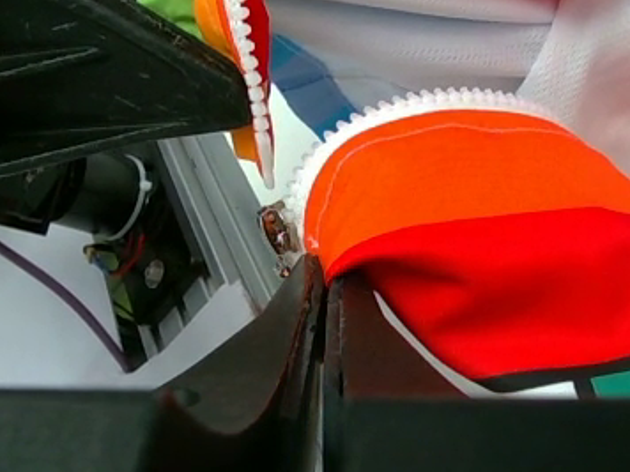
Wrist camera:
<question>dist the point at column 85, row 66 to the point at column 87, row 290? Measure in metres. Leave out the unit.</question>
<answer>0.431</answer>
<question>dist the point at column 351, row 103 to the point at column 393, row 165? Measure in metres. Leave out the unit.</question>
<answer>0.069</answer>
<question>dist the point at column 335, row 267 to the point at column 314, row 30? Measure in metres. Leave out the unit.</question>
<answer>0.087</answer>
<question>Which is closer to the camera if you compare the point at column 561, row 32 and the point at column 393, row 165?</question>
<answer>point at column 393, row 165</answer>
<question>What's the distance to the point at column 314, row 30 from the camera position? Measure in metres. Leave out the unit.</question>
<answer>0.190</answer>
<question>Distance from camera: which is greater, the point at column 351, row 103 or the point at column 87, row 290?</question>
<answer>point at column 87, row 290</answer>
